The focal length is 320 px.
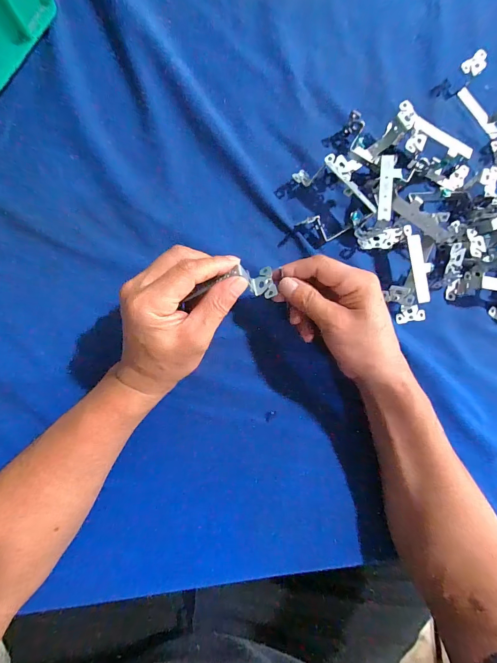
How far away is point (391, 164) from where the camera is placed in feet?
1.048

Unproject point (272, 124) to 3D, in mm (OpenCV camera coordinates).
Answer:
(26, -222, 338)

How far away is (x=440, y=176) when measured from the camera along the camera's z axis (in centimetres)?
35.8

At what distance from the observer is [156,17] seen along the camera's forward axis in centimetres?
31.9

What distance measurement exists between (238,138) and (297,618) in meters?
0.589

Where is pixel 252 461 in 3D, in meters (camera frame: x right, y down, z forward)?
(0.005, 0.153, 0.371)

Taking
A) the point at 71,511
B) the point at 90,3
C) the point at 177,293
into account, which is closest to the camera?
the point at 177,293

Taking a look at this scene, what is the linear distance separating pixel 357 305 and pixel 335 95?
9.88 inches

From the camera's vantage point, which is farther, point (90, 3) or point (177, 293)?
point (90, 3)

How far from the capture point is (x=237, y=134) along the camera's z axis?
33.3 cm

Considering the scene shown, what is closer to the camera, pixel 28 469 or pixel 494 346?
pixel 28 469

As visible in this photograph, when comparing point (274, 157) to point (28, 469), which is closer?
point (28, 469)

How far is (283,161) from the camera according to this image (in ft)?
1.119

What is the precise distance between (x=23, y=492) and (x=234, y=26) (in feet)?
1.583

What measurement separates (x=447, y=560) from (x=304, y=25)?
1.815 feet

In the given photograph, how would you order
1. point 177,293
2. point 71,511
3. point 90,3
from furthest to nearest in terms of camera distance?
point 90,3 > point 71,511 > point 177,293

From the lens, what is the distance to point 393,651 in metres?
0.411

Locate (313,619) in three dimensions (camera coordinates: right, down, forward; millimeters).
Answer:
(86, 379, 416)

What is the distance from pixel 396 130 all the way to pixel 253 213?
0.175 m

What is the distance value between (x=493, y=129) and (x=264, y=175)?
281 mm

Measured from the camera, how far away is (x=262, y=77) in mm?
339

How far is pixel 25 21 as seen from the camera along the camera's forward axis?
0.298m

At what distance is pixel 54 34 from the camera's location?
314 mm
